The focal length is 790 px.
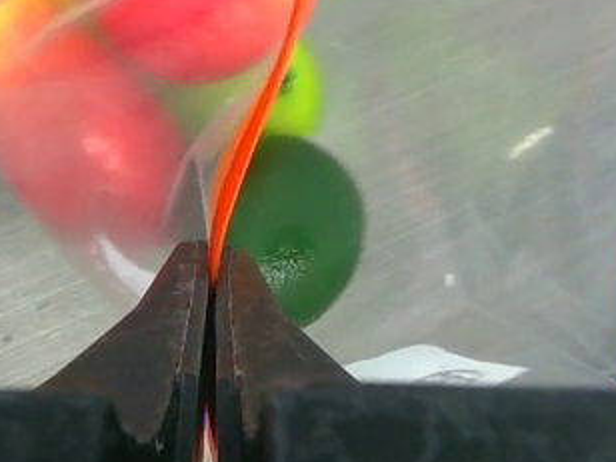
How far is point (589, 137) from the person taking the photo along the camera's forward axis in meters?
0.48

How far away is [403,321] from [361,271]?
4.0 centimetres

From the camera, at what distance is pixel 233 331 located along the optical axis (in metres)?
0.10

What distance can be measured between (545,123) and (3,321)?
31.4cm

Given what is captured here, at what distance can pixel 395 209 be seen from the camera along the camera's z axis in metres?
0.43

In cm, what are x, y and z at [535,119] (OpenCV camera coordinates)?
(12.8, -6.4, 46.0)

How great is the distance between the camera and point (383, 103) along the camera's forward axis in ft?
1.36

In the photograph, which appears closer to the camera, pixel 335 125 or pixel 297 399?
pixel 297 399

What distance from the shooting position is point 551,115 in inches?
18.27

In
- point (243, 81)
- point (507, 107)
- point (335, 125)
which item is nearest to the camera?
point (243, 81)

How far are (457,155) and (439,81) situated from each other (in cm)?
4.2

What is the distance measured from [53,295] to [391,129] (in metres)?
0.19

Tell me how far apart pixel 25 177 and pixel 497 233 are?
26.3cm

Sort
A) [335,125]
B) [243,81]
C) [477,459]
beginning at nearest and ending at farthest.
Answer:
1. [477,459]
2. [243,81]
3. [335,125]

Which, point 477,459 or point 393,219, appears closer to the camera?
point 477,459

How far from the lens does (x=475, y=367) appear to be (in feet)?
1.51

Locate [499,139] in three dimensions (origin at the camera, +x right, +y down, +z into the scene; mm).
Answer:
(106, -52, 451)

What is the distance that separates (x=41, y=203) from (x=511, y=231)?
26.4 centimetres

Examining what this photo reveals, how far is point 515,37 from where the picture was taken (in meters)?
0.45

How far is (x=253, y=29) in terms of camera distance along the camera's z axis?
0.913 feet

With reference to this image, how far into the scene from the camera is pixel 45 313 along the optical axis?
355mm

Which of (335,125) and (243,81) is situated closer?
(243,81)

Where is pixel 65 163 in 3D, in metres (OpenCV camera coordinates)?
(-0.102, -0.029, 0.322)
